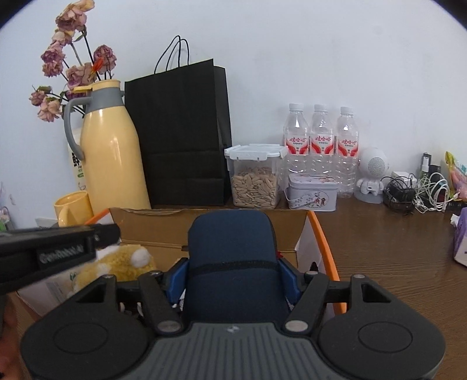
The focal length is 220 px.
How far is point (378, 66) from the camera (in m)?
0.38
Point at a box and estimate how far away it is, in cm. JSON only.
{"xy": [255, 167], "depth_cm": 42.8}
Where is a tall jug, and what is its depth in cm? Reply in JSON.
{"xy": [107, 149], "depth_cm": 35.7}
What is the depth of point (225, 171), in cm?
48.2
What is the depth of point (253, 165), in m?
0.43
